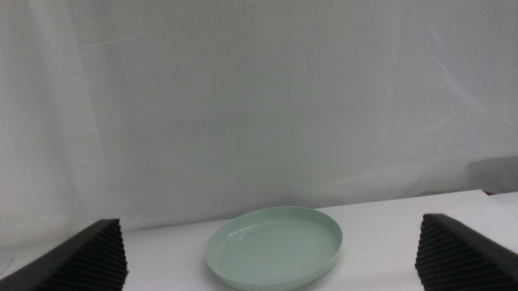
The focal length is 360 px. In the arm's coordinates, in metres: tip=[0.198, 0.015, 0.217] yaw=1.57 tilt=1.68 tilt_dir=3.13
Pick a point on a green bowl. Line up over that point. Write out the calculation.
Green bowl: pixel (275, 246)
Spot straight below the gripper: below the image
Error right in the image ≈ -0.011 m
Error up in the image ≈ 0.358 m
Image right, in the arm's axes = (cos(yaw), sin(yaw)) = (cos(1.57), sin(1.57)) = (0.001, 1.000)
Image up, in the arm's axes = (-sin(yaw), cos(yaw)) = (-1.000, 0.001)
Move = error right × image right + error up × image up = -0.011 × (0.001, 1.000) + 0.358 × (-1.000, 0.001) = (-0.358, -0.011) m
New position = tip + move = (0.198, 0.015) + (-0.358, -0.011) = (-0.160, 0.004) m
Distance to move = √((-0.358)² + (-0.011)²) = 0.358 m
Lined up before the move (within 0.02 m)? 0.358 ≥ 0.02, so no
